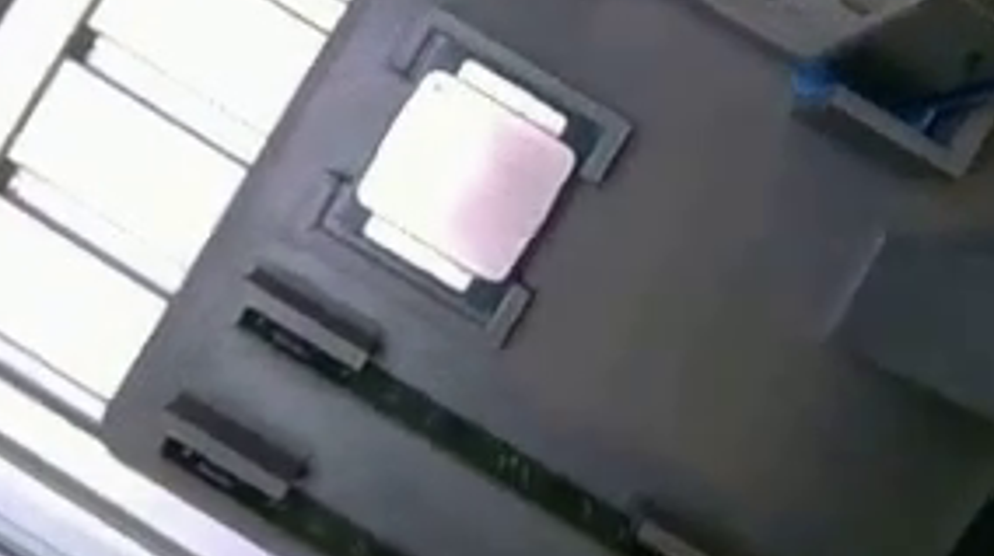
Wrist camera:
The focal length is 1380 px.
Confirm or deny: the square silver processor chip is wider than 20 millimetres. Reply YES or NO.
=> YES
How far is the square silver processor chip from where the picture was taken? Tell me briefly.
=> It's about 328 millimetres away.
